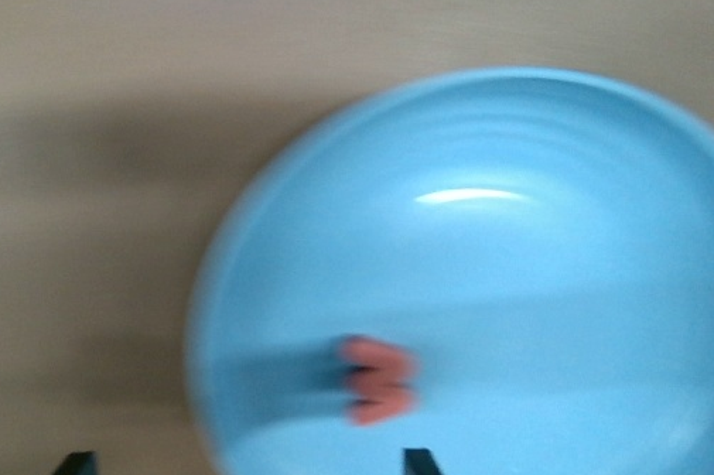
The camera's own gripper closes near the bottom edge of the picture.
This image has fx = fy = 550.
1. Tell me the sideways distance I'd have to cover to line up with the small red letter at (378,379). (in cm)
Right by 4 cm.
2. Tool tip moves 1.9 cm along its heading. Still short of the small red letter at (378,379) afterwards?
Yep.
